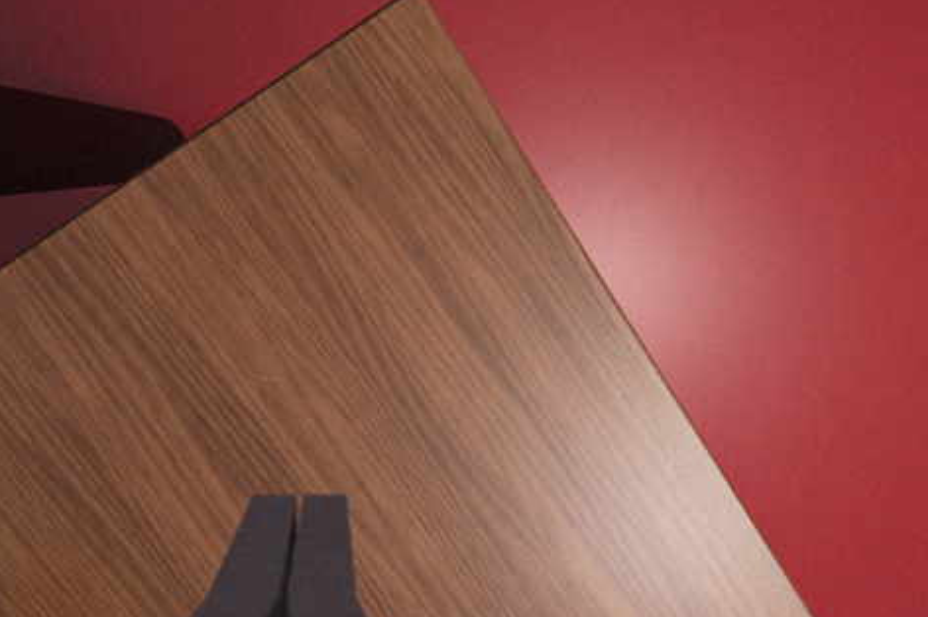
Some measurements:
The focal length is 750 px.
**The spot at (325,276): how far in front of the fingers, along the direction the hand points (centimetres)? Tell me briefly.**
About 23.4 cm.

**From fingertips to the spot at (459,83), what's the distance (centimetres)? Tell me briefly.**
Close to 25.8 cm.

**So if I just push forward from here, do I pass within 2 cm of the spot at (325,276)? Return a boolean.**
true

